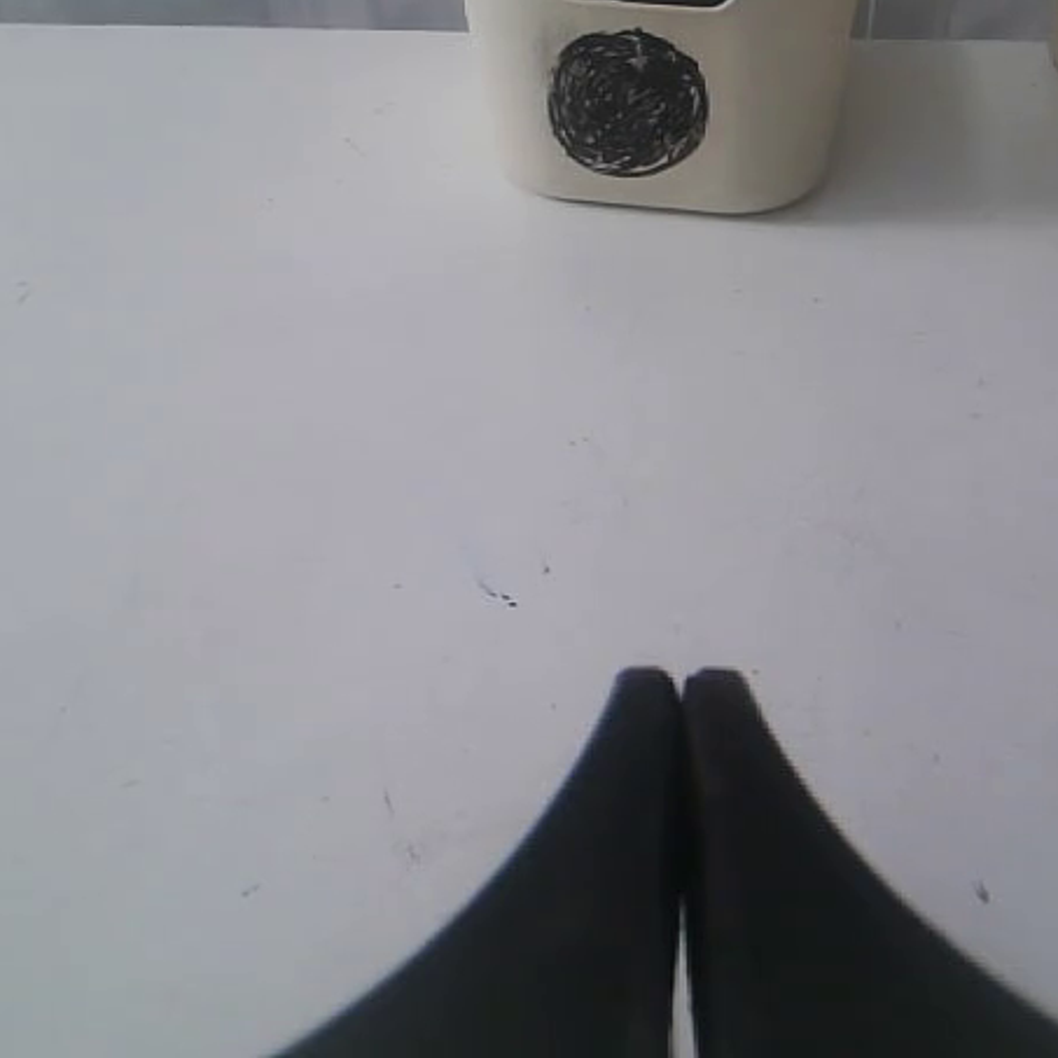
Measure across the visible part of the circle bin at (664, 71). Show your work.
Actual size ≈ 14.9 cm
Edge pixels: (486, 74), (844, 74)
Apparent size = 844 − 486 = 358 px
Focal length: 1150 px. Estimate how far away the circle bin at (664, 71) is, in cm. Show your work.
Distance = focal length × actual size ÷ apparent size = 1150 × 14.9 ÷ 358 = 47.9 cm
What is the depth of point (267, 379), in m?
0.408
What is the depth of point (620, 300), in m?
0.455
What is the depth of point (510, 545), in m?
0.344
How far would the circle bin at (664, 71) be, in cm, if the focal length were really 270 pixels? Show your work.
Distance = focal length × actual size ÷ apparent size = 270 × 14.9 ÷ 358 = 11.2 cm
